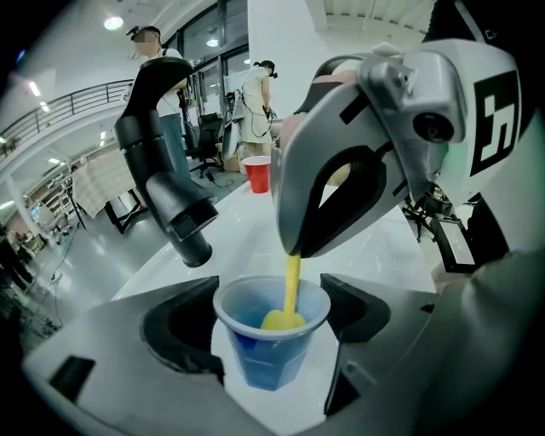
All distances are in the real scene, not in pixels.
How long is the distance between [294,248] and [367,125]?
103 mm

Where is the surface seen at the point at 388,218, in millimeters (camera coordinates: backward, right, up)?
(-233, 272, -8)

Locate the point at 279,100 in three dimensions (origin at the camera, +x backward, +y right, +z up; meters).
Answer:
(-1.756, 0.166, 1.938)

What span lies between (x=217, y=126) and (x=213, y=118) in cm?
33.3

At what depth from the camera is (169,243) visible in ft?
0.56

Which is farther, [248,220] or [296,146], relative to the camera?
[248,220]

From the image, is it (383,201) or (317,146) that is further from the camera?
(383,201)

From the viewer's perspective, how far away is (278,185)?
0.08 meters

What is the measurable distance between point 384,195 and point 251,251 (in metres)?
0.17

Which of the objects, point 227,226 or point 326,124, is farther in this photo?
point 227,226

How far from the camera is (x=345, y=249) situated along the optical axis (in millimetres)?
183

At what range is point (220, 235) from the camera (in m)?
0.20

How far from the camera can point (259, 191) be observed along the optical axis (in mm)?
308

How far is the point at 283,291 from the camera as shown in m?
0.09

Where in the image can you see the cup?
(255, 362)

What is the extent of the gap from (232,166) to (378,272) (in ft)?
7.29

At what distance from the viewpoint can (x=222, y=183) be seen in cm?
173.5

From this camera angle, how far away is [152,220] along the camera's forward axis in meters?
1.05
